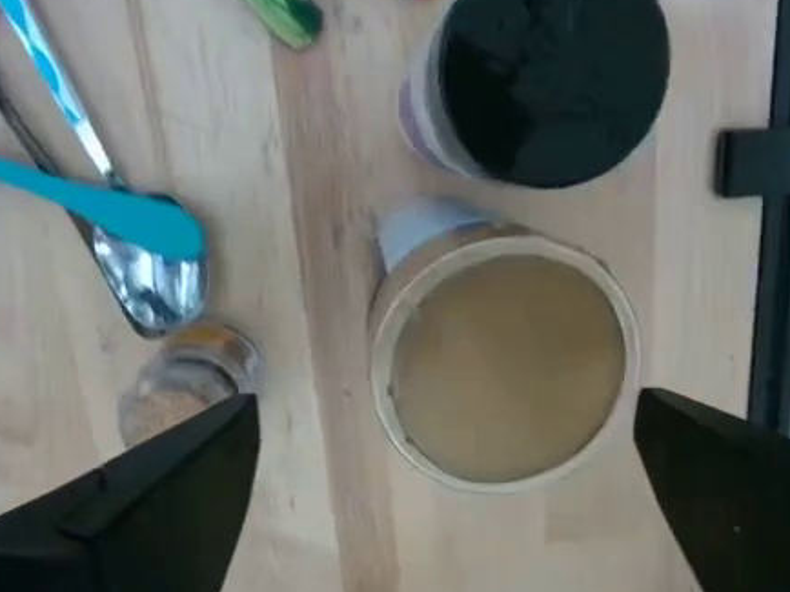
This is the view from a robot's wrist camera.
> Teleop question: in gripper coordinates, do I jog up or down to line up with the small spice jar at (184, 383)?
down
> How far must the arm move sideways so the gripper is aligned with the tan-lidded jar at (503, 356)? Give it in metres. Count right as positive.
0.014
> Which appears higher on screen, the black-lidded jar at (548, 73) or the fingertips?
the black-lidded jar at (548, 73)
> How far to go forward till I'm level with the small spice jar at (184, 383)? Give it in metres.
0.068
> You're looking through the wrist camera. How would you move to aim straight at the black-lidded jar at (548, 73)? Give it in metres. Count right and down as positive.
[0.019, -0.059]
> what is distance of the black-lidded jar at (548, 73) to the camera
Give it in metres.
0.106
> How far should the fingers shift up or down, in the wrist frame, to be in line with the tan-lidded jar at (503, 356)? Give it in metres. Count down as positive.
-0.002
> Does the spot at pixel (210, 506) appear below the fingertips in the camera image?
yes
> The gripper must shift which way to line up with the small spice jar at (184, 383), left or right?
left
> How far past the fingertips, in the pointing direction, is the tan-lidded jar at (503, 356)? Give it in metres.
0.020
